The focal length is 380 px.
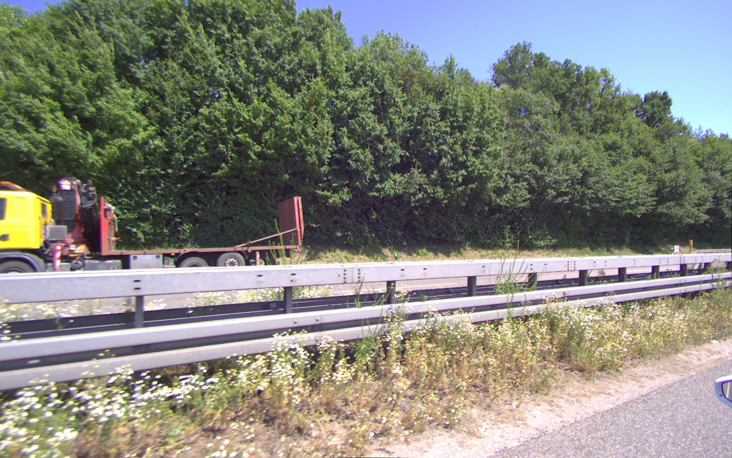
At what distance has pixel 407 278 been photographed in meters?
4.45

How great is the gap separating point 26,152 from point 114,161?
12.5 ft

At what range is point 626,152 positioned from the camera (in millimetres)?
45195

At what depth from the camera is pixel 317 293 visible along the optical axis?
4.86 meters

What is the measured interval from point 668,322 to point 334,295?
4912 millimetres

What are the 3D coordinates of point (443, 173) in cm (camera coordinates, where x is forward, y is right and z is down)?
(3021, 606, -449)

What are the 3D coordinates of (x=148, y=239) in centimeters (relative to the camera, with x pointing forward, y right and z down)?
(1432, -842, 29)

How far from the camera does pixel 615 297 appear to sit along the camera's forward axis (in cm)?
640

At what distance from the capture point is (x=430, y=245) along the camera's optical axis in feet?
108

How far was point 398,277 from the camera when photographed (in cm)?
438

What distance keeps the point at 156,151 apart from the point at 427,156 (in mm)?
19223

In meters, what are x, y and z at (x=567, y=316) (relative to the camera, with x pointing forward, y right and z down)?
(4.50, 2.39, 0.97)

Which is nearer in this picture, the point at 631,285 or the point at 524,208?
the point at 631,285

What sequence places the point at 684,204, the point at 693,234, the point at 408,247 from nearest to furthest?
the point at 408,247 → the point at 684,204 → the point at 693,234

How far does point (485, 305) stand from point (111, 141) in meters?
21.8

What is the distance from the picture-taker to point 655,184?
47367mm

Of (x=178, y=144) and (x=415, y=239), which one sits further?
(x=415, y=239)

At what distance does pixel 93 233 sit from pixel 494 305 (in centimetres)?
1294

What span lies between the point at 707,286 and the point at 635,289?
3053 millimetres

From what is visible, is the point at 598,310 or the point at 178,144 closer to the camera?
the point at 598,310

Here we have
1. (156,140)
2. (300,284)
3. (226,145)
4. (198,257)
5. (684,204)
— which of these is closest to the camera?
(300,284)

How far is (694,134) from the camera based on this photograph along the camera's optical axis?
71.5m

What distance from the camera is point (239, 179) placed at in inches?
983
